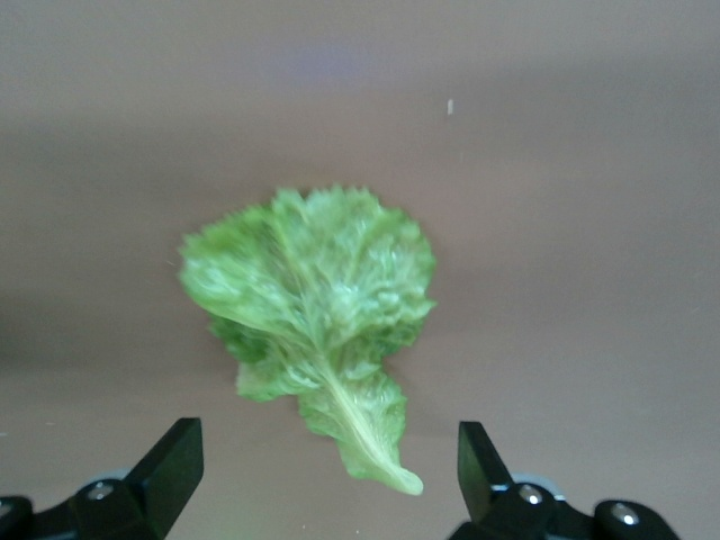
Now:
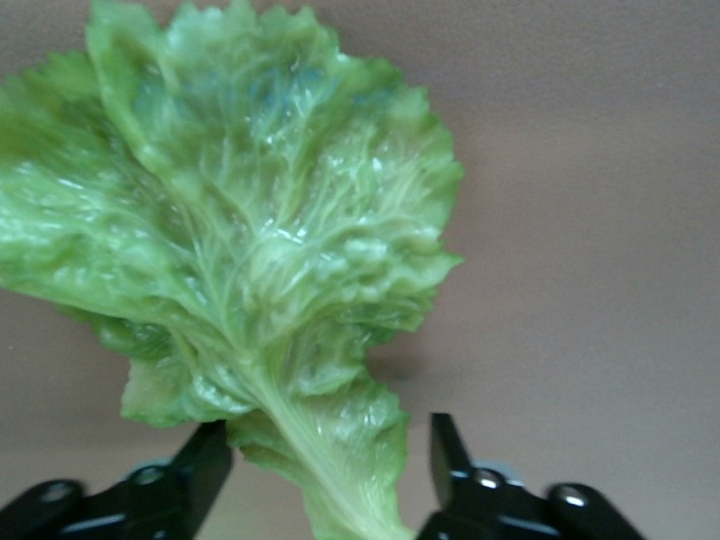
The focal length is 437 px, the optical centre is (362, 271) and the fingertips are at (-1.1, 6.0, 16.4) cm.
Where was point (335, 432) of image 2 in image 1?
[364, 404]
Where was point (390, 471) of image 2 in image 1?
[395, 434]
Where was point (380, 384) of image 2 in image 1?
[389, 378]
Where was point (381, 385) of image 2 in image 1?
[390, 379]
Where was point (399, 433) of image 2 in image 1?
[401, 409]
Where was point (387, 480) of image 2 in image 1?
[393, 439]
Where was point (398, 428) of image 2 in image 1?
[400, 405]
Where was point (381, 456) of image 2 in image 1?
[390, 422]
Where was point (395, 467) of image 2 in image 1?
[398, 431]
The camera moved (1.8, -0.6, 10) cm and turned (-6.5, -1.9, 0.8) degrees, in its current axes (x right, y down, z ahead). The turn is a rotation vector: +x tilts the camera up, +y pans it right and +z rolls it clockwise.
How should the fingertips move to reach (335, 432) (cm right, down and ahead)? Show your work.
Same point in image 1: (364, 404)
Lens distortion: small
Without the rotation = (364, 404) rotated by (6.5, 1.9, -0.8) degrees = (380, 351)
Shift in y = 351 - 432 = -81 px
Pixels from centre = 351 - 271 = 80 px
Depth = (focal length * move down - pixels from centre * move ahead) / shift = (437 * (-0.6) - 80 * 10) / (-81) = (-262.2 - 800) / (-81) = -1062.2 / (-81) = 13.1 cm
Right of the camera = (x - centre x) * depth / focal length = (335 - 362) * 13.1 / 437 = -0.8 cm
Down from the camera = (y - centre y) * depth / focal length = (432 - 271) * 13.1 / 437 = 4.8 cm
From the fingertips = (right, down, depth) - fingertips = (-0.8, 4.8, 13.1) - (-1.1, 6.0, 16.4) = (0.3, -1.2, -3.3) cm
Is that point where the fingertips would close? maybe
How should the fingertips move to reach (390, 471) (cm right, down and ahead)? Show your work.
Same point in image 1: (395, 434)
Lens distortion: small
Without the rotation = (395, 434) rotated by (6.5, 1.9, -0.8) degrees = (410, 379)
Shift in y = 379 - 471 = -92 px
Pixels from centre = 379 - 271 = 108 px
Depth = (focal length * move down - pixels from centre * move ahead) / shift = (437 * (-0.6) - 108 * 10) / (-92) = (-262.2 - 1080) / (-92) = -1342.2 / (-92) = 14.6 cm
Right of the camera = (x - centre x) * depth / focal length = (390 - 362) * 14.6 / 437 = 0.9 cm
Down from the camera = (y - centre y) * depth / focal length = (471 - 271) * 14.6 / 437 = 6.7 cm
From the fingertips = (right, down, depth) - fingertips = (0.9, 6.7, 14.6) - (-1.1, 6.0, 16.4) = (2.0, 0.7, -1.8) cm
Is that point where the fingertips would close? maybe
